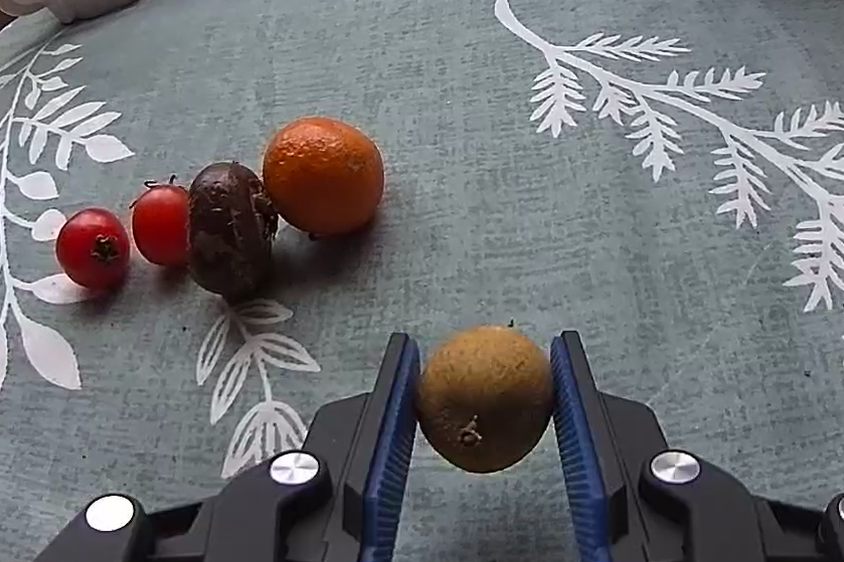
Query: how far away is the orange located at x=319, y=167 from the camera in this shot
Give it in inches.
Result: 7.2 inches
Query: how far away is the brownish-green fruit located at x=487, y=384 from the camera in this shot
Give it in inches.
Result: 4.2 inches
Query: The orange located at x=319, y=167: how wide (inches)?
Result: 1.5 inches
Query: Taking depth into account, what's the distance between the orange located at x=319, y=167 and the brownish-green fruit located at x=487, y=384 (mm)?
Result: 100 millimeters
